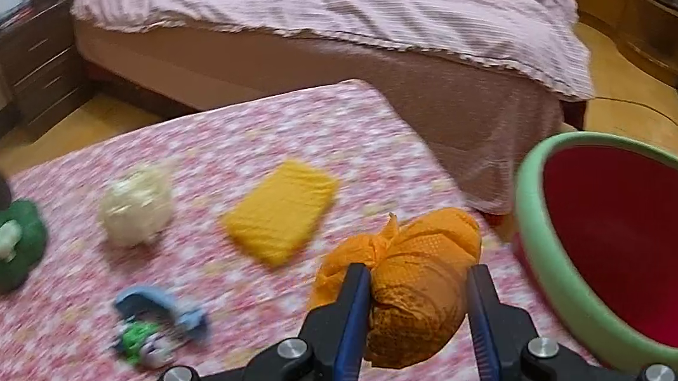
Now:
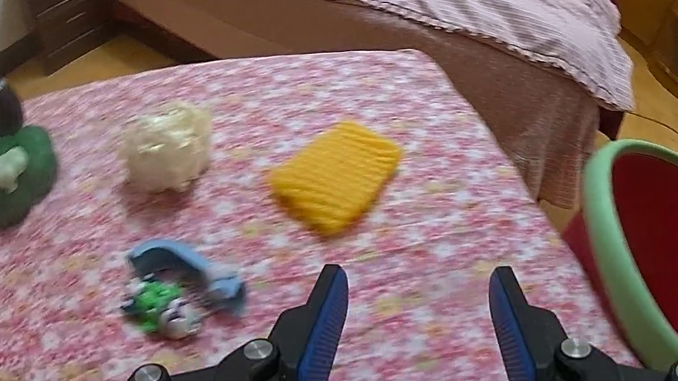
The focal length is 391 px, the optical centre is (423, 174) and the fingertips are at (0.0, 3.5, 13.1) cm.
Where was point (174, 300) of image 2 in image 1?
[151, 335]
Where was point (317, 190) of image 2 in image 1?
[262, 228]
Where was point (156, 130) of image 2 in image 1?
[122, 193]
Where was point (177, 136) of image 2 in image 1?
[140, 196]
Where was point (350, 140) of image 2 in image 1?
[290, 178]
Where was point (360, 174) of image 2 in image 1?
[300, 208]
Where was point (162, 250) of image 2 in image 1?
[138, 295]
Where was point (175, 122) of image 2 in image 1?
[137, 184]
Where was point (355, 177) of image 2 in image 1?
[295, 211]
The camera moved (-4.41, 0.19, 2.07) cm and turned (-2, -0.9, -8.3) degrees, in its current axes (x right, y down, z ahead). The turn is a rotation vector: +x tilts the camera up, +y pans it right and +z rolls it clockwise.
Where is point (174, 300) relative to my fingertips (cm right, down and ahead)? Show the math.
In image 1: (151, 335)
Lens distortion: too large to triangulate
Estimated depth ≈ 15.5 cm
Right of the camera ≈ -12.1 cm
Down from the camera ≈ 6.1 cm
From the fingertips = (right, down, depth) − fingertips = (-12.1, 6.1, 15.5) − (0.0, 3.5, 13.1) = (-12.1, 2.6, 2.4) cm
Between the fingers? no
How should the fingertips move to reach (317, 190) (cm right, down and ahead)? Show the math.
In image 1: (262, 228)
Lens distortion: too large to triangulate
Estimated depth ≈ 22.0 cm
Right of the camera = (x − centre x) × depth ÷ focal length = (317 − 423) × 22.0 ÷ 391 = -6.0 cm
Down from the camera = (y − centre y) × depth ÷ focal length = (190 − 174) × 22.0 ÷ 391 = 0.9 cm
From the fingertips = (right, down, depth) − fingertips = (-6.0, 0.9, 22.0) − (0.0, 3.5, 13.1) = (-6.0, -2.6, 8.9) cm
Between the fingers? no
